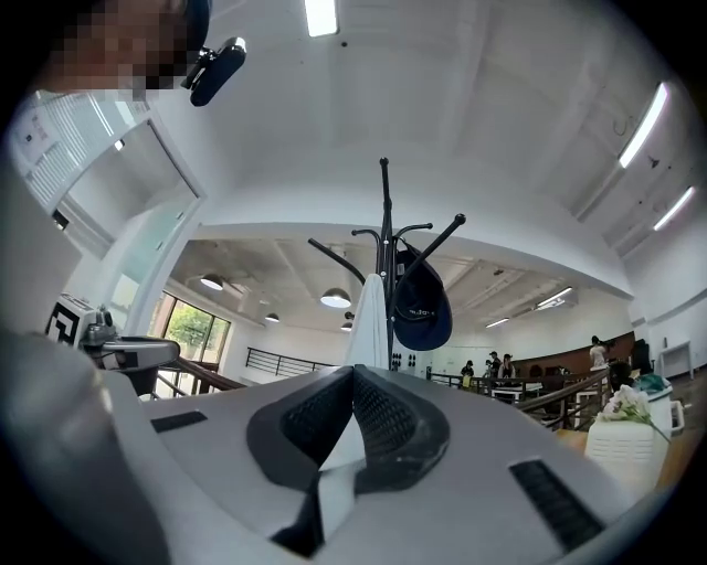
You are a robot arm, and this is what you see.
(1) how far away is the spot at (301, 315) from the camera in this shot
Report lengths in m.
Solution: 5.905 m
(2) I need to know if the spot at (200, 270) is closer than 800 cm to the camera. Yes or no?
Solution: yes
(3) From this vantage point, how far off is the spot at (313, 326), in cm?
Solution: 580.5 cm
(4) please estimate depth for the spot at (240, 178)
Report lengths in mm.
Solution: 1600 mm
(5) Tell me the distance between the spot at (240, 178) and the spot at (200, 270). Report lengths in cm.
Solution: 326.1 cm
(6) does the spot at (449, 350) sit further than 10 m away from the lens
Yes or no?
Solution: no
